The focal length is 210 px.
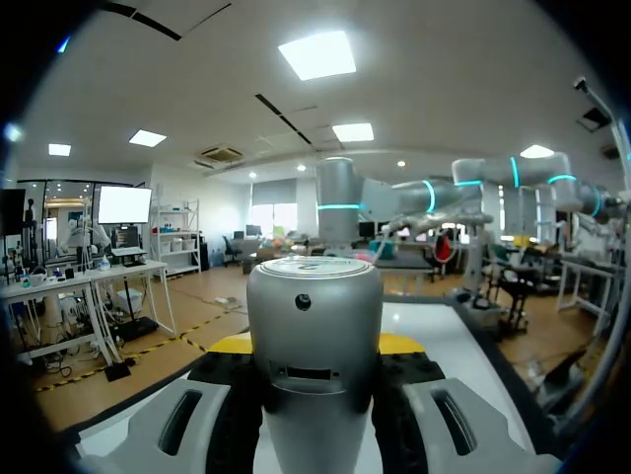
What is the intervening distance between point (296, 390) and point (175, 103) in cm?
300.0

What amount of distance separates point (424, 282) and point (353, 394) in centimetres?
411.3

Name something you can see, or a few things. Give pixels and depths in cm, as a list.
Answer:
- probe [314, 327]: 6.3 cm

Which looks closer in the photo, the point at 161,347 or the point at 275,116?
the point at 161,347

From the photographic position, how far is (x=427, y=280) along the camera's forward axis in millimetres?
3779

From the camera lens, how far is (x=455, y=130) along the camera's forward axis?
8.042 feet

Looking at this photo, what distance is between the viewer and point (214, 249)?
5.115 m

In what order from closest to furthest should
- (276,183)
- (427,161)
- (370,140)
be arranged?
(370,140)
(427,161)
(276,183)

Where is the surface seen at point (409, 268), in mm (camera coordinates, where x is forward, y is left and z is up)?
(1541, -706, -188)

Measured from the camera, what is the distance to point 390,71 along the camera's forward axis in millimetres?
1483

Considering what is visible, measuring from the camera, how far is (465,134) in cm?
246.2

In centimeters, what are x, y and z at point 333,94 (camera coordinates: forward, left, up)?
(201.7, -16.0, 177.9)

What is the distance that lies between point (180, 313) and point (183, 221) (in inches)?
120.07

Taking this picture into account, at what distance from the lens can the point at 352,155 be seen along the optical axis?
12.838ft

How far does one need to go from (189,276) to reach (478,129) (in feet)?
20.396

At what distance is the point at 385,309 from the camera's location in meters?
0.668

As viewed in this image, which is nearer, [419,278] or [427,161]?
[419,278]

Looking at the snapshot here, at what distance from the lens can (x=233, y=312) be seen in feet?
7.860
